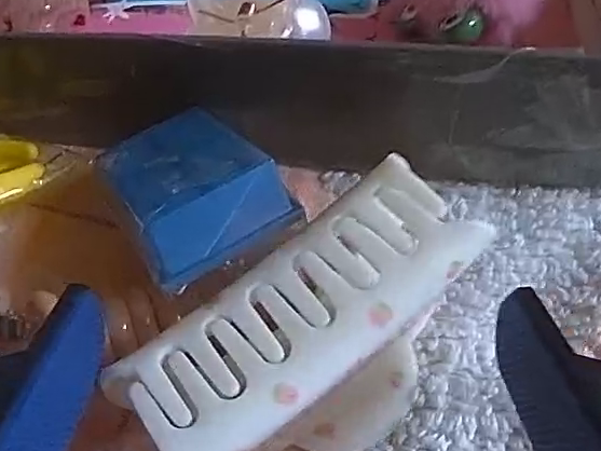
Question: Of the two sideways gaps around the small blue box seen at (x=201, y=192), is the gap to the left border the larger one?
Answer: No.

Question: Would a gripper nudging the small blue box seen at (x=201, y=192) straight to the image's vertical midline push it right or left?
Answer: Right.

